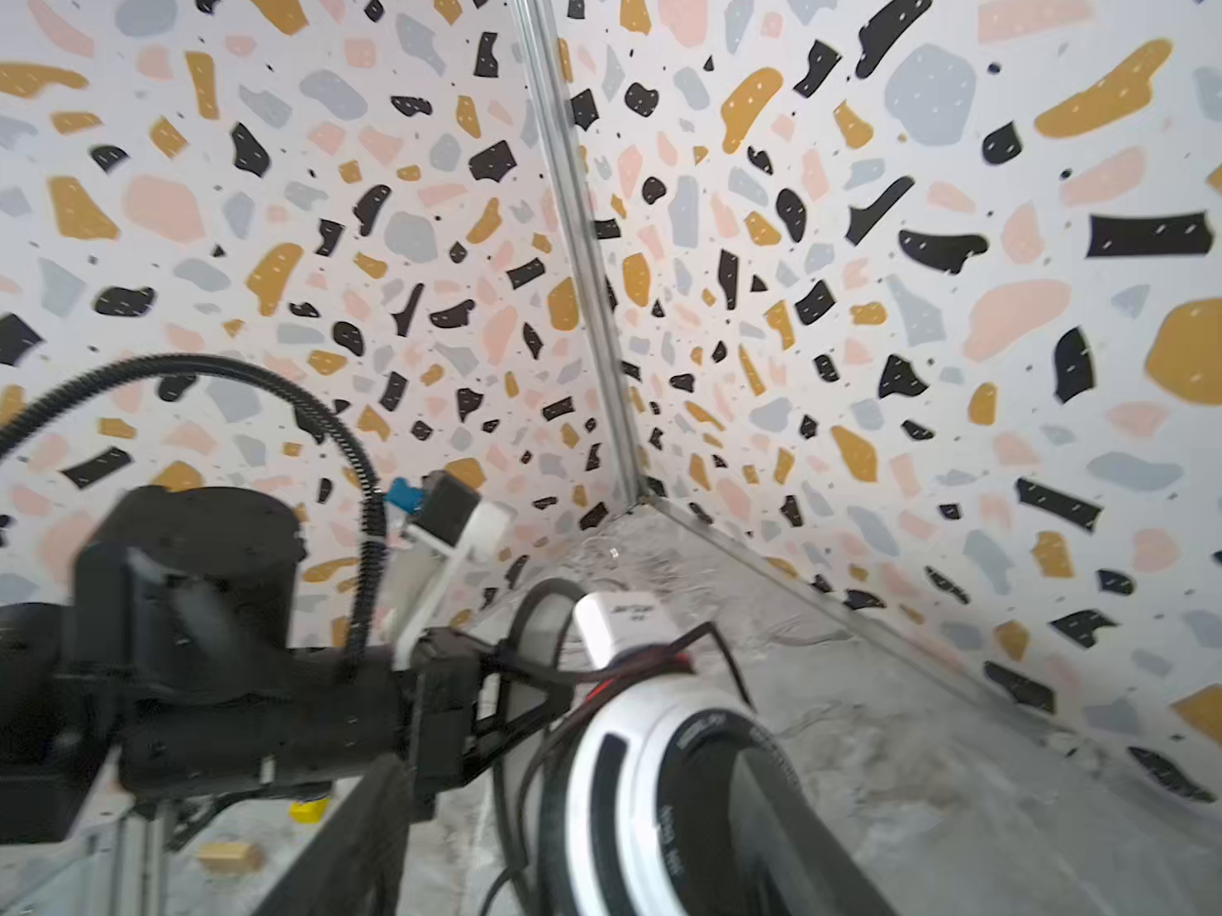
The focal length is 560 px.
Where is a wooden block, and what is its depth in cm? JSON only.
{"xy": [227, 858], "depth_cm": 55.1}
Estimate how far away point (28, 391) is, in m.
0.507
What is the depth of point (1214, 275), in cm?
30.4
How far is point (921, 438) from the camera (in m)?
0.486
